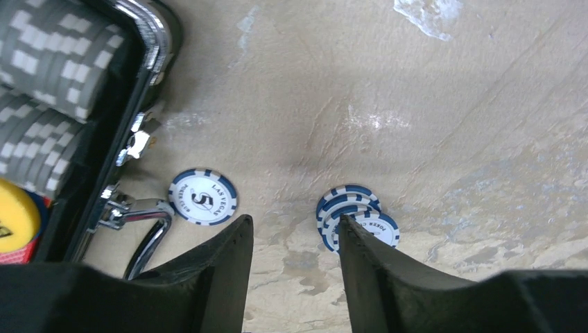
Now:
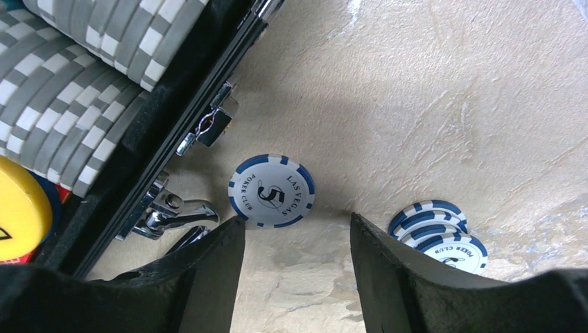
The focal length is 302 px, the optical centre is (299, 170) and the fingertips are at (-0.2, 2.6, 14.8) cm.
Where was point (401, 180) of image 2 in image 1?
[315, 170]
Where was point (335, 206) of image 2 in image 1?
[267, 196]
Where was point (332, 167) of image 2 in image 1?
[256, 165]
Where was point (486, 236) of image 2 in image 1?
[402, 213]
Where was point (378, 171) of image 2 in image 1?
[294, 165]
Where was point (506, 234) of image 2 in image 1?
[419, 210]
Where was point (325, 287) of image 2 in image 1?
[277, 266]
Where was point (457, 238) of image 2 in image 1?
[367, 215]
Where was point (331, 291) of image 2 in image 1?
[283, 269]
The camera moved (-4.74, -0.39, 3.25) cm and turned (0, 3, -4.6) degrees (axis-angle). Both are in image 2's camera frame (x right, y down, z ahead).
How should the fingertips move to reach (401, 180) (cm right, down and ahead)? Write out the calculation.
In image 1: (315, 170)
Lens distortion: small
Corrected for the turn = (315, 170) rotated by (0, -3, 4.6) degrees = (299, 171)
Shift in x = 299 - 401 = -102 px
Pixels from centre = 299 - 299 = 0 px
Depth = (focal length * move right - pixels from centre * move ahead) / shift = (302 * (-4.74) - 0 * 3.25) / (-102) = (-1431.48 - 0) / (-102) = -1431.48 / (-102) = 14.0 cm
Right of the camera = (x - centre x) * depth / focal length = (401 - 299) * 14.0 / 302 = 4.7 cm
Down from the camera = (y - centre y) * depth / focal length = (180 - 170) * 14.0 / 302 = 0.5 cm
From the fingertips = (right, down, depth) - fingertips = (4.7, 0.5, 14.0) - (-0.2, 2.6, 14.8) = (4.9, -2.1, -0.8) cm
Is that point where the fingertips would close? no
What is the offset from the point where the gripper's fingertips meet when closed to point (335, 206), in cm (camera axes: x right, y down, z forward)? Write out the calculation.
In image 1: (267, 196)
Lens distortion: small
Corrected for the turn = (267, 196) rotated by (0, -3, 4.6) degrees = (249, 193)
Shift in x = 249 - 335 = -86 px
Pixels from centre = 249 - 299 = -50 px
Depth = (focal length * move right - pixels from centre * move ahead) / shift = (302 * (-4.74) - (-50) * 3.25) / (-86) = (-1431.48 - (-162.5)) / (-86) = -1268.98 / (-86) = 14.8 cm
Right of the camera = (x - centre x) * depth / focal length = (335 - 299) * 14.8 / 302 = 1.8 cm
Down from the camera = (y - centre y) * depth / focal length = (206 - 170) * 14.8 / 302 = 1.8 cm
From the fingertips = (right, down, depth) - fingertips = (1.8, 1.8, 14.8) - (-0.2, 2.6, 14.8) = (2.0, -0.8, 0.0) cm
Is that point where the fingertips would close? maybe
